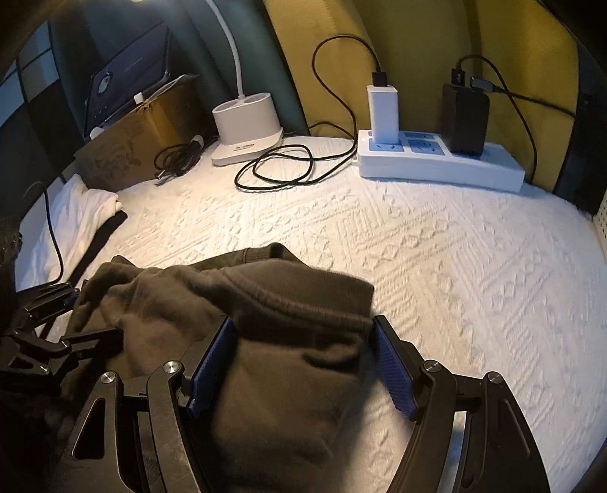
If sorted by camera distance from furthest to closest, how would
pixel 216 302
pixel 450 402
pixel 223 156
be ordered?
pixel 223 156
pixel 216 302
pixel 450 402

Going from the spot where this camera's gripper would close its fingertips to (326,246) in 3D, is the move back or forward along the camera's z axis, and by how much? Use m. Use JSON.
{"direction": "forward", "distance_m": 0.038}

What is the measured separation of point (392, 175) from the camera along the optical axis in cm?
20.1

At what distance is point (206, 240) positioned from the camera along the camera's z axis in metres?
0.199

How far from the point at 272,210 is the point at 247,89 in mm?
227

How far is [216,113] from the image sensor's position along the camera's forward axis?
0.275 m

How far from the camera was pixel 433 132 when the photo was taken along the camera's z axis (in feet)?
0.686

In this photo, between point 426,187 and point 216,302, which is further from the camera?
point 426,187

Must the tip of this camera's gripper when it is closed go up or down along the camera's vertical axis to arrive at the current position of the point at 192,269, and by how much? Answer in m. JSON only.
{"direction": "up", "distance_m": 0.031}

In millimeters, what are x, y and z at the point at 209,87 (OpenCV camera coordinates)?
(-151, -283, 283)

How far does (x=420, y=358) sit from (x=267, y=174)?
0.236 metres

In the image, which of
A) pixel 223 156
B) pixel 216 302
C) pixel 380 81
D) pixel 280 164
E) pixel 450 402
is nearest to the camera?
pixel 450 402

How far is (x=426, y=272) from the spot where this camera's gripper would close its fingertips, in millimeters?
85

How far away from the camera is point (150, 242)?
8.64 inches

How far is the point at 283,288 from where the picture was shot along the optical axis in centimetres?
11.1

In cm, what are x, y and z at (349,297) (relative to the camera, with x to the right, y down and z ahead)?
(2.3, 1.7, 10.8)

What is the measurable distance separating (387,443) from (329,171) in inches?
8.94

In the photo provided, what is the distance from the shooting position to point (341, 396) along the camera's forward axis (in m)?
0.083

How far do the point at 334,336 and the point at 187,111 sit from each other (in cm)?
42.2

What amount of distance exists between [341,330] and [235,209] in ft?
0.541

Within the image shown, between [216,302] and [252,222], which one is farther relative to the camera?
[252,222]

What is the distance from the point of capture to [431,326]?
0.372 ft

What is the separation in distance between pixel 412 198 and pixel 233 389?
0.192 meters

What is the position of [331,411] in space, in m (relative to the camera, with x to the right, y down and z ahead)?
(0.012, 0.060, 0.079)

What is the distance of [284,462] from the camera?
0.218ft

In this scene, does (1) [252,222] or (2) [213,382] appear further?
(1) [252,222]

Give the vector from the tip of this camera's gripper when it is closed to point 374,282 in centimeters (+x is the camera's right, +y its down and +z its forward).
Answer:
(4.4, -2.3, 1.1)
